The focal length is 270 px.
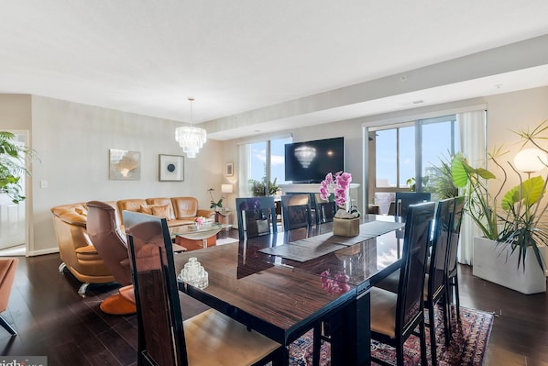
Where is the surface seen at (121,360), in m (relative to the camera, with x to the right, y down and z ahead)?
(-1.02, 1.19, 1.84)

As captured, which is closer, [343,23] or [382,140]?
[343,23]

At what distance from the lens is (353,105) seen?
4167mm

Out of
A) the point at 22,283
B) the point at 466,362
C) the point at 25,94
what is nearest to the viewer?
the point at 466,362

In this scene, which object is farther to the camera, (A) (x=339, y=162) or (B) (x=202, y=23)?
(A) (x=339, y=162)

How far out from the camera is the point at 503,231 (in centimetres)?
308

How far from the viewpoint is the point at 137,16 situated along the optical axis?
2.37 m

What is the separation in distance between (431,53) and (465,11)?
787 mm

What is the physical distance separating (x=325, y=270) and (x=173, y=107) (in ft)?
16.1

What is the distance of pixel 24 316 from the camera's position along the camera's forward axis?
2479 mm

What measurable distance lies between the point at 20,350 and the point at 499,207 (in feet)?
16.7

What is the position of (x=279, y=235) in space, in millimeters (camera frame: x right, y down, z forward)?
(51, 436, 2280)

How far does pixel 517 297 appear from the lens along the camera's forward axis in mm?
2723

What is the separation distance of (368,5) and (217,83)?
239cm

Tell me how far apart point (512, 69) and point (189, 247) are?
4.70 metres

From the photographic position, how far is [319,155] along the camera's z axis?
5296 mm

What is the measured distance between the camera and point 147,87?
163 inches

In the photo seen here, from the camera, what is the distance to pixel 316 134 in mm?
5504

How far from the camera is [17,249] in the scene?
500 centimetres

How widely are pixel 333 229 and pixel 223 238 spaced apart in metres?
3.85

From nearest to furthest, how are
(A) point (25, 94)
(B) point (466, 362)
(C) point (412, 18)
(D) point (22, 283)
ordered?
(B) point (466, 362) → (C) point (412, 18) → (D) point (22, 283) → (A) point (25, 94)

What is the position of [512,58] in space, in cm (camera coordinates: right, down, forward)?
(251, -131, 284)
